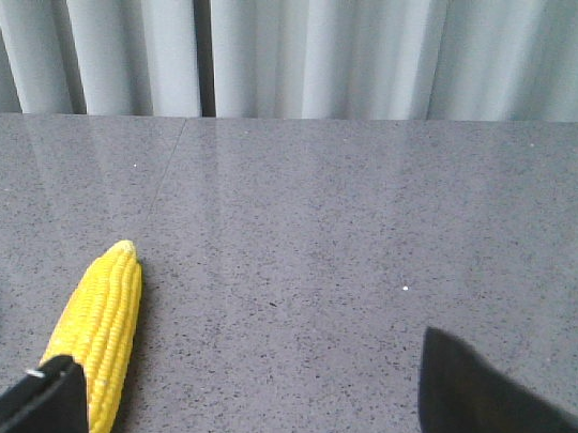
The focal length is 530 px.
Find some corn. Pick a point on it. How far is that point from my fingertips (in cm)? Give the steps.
Where the fingertips would meet: at (259, 388), depth ≈ 11.7 cm
Corn: at (93, 331), depth ≈ 31.7 cm
Ahead = object depth - fingertip depth = 31.7 - 11.7 = 20.0 cm
Right of the fingertips ≈ -9.4 cm
Down from the fingertips ≈ 2.1 cm
Straight-line distance = √(ahead² + right² + down²) = √(20.0² + (-9.4)² + 2.1²) = 22.2 cm
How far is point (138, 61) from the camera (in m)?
0.690
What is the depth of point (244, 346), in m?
0.367
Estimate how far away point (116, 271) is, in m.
0.371
